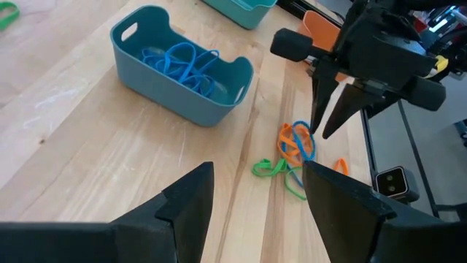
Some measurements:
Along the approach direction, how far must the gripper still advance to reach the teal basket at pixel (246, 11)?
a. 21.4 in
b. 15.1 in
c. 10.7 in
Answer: b
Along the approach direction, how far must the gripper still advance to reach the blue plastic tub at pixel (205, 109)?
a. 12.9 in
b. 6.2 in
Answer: b
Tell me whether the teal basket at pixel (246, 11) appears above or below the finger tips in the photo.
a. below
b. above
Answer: b
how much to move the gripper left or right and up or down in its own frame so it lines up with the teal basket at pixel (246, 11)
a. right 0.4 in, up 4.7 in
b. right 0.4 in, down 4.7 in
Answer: a
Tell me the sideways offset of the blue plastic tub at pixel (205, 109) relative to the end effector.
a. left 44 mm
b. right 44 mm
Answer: a
